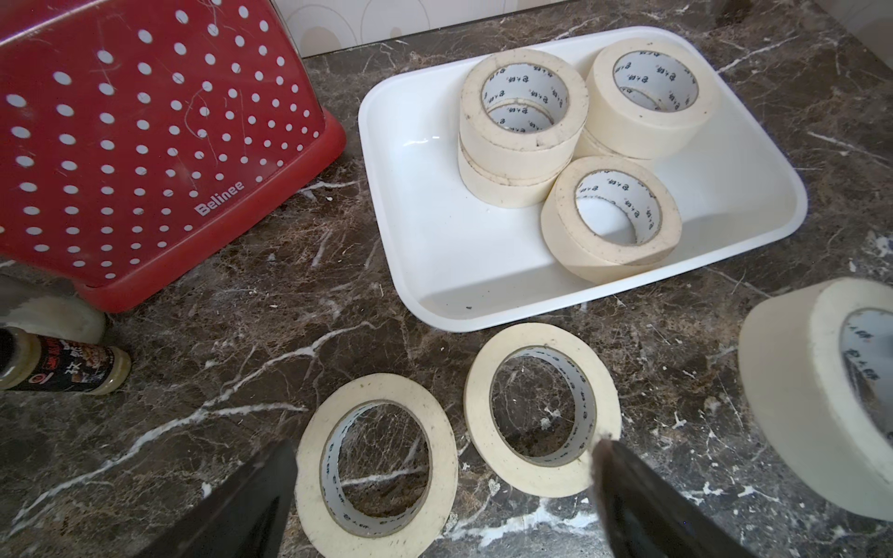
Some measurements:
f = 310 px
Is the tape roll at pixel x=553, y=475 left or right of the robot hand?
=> right
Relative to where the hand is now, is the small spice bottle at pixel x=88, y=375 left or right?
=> left
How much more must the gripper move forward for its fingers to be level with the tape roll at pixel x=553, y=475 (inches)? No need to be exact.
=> 3 in
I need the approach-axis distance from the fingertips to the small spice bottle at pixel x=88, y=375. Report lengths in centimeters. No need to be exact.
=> 13 cm
